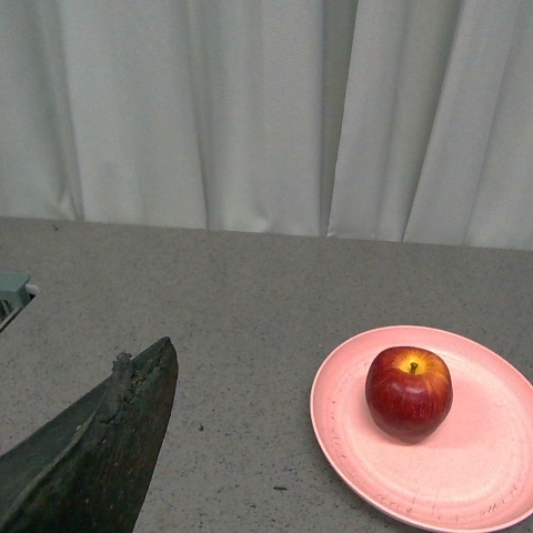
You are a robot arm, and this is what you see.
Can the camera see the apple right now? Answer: yes
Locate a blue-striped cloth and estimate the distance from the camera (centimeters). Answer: I can't tell, because I don't see any blue-striped cloth.
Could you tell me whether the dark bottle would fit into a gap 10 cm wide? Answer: This image doesn't seem to have a dark bottle in it.
